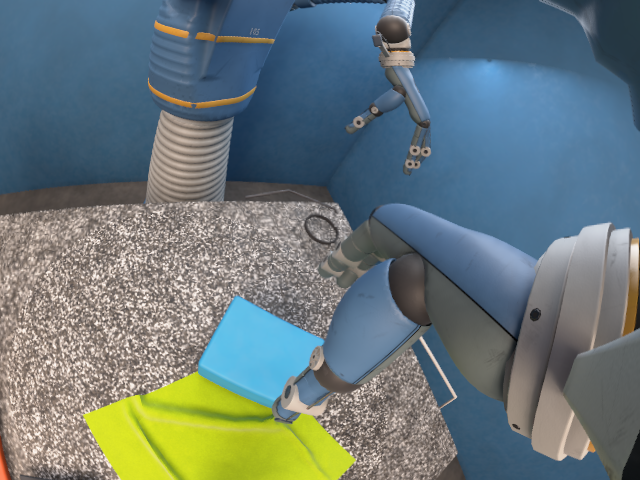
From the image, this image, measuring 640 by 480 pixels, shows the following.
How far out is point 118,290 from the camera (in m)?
0.42

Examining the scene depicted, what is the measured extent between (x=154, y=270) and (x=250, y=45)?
2.457 feet

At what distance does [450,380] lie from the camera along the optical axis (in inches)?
54.48

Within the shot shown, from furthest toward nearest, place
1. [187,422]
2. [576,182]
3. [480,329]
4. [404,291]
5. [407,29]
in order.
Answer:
[576,182] → [407,29] → [187,422] → [404,291] → [480,329]

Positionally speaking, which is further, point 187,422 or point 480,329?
point 187,422

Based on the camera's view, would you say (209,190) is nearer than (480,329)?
No

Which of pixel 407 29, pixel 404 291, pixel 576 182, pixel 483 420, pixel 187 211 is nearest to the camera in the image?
pixel 404 291

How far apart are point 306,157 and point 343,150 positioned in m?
0.35

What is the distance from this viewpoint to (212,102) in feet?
2.15

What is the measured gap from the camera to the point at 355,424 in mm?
492

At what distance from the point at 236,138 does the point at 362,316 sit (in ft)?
5.70

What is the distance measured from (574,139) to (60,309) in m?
2.06

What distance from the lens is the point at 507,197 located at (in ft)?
3.56

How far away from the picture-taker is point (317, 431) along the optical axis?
0.45m

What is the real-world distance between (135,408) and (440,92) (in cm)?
206.7

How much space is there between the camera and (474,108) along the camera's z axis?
1156 millimetres

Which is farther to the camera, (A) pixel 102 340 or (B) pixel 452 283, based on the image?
(A) pixel 102 340

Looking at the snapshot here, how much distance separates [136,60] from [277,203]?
46.08 inches

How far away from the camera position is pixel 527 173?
0.96m

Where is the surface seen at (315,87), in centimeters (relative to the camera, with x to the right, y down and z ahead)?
(-3.1, -103.5, 143.9)

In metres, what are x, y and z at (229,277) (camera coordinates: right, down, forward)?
(-0.231, 0.096, 0.590)

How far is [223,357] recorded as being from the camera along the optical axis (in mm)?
333

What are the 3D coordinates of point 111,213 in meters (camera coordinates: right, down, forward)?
(-0.579, -0.074, 0.503)
